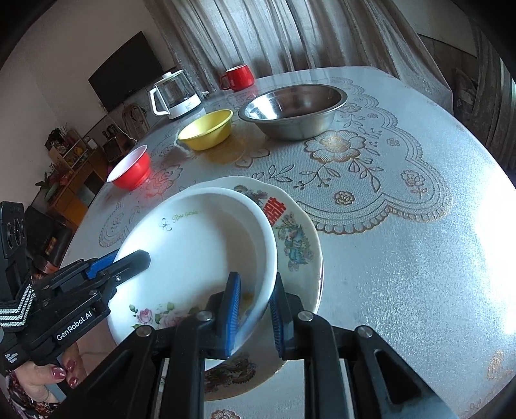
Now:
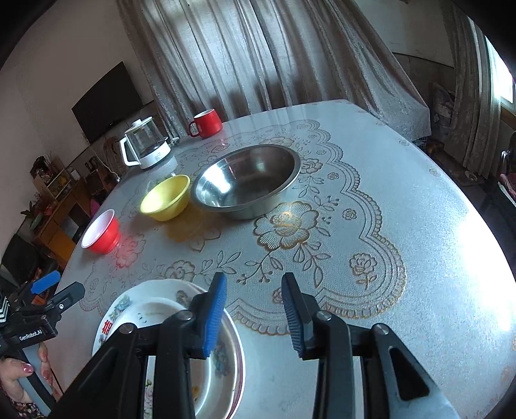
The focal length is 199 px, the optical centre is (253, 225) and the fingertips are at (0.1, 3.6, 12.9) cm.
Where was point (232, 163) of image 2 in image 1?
[279, 97]
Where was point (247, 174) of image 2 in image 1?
[293, 108]
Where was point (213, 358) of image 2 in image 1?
[283, 247]
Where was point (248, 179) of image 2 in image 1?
[294, 112]
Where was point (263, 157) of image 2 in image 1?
[309, 95]
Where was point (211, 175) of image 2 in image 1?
[258, 104]
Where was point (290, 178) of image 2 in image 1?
[340, 103]
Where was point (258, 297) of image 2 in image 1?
[319, 200]
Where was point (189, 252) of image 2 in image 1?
[236, 169]
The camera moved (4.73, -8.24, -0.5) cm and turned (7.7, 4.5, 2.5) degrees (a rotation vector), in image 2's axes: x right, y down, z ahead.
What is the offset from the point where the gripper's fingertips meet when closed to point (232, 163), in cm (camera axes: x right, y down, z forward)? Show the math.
In image 1: (279, 97)
Lens distortion: too large to triangulate
Depth by eye ~ 34.7 cm
Right of the camera ~ -3.8 cm
Down from the camera ~ -11.1 cm
Offset = (right, down, depth) - fingertips = (-3.8, -11.1, 34.7) - (0.1, 3.6, 12.9) = (-3.9, -14.7, 21.8) cm
Would closing now pinch that exact spot? no
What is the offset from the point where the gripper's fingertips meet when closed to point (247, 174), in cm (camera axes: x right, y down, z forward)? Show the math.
In image 1: (293, 108)
Lens distortion: too large to triangulate
Depth by eye ~ 34.6 cm
Right of the camera ~ -1.1 cm
Down from the camera ~ -9.1 cm
Offset = (right, down, depth) - fingertips = (-1.1, -9.1, 34.6) - (0.1, 3.6, 12.9) = (-1.2, -12.7, 21.7) cm
Would closing now pinch that exact spot? no
